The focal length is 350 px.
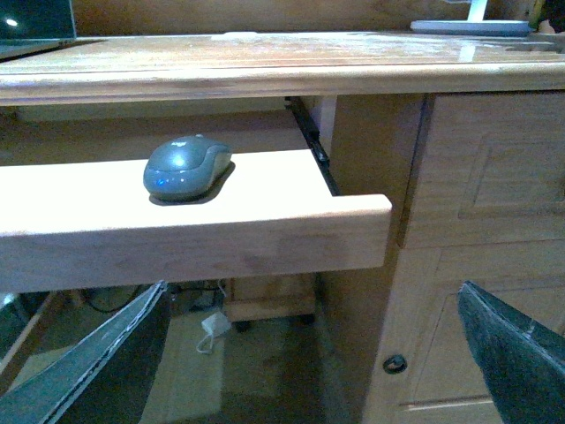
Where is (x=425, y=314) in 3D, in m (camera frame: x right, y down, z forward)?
(0.213, 0.146, 0.524)

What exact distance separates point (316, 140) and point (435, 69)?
0.131 meters

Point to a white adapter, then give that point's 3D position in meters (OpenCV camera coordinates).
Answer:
(213, 322), at (-0.199, 0.306, 1.007)

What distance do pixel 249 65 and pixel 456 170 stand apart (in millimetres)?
256

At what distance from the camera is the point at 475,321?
94mm

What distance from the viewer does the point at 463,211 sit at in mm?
430

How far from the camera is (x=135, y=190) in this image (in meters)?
0.281

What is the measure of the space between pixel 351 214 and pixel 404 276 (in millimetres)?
303

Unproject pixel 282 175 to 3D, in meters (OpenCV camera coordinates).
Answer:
(0.000, -0.035, 0.304)

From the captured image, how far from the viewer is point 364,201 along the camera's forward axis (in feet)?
0.745

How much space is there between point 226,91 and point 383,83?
0.151 meters

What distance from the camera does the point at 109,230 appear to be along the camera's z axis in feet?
0.673

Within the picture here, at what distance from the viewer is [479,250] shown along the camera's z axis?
46.4cm

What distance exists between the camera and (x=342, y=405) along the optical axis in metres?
0.813

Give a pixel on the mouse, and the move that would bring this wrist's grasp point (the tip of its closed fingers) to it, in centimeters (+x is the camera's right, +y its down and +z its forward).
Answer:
[186,167], offset (-7.5, -5.7, 14.7)

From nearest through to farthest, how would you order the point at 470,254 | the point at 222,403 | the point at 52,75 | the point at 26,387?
the point at 26,387
the point at 52,75
the point at 470,254
the point at 222,403

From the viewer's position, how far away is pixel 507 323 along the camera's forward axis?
0.082 meters

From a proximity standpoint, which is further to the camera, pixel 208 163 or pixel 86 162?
pixel 86 162

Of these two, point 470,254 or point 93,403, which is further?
point 470,254
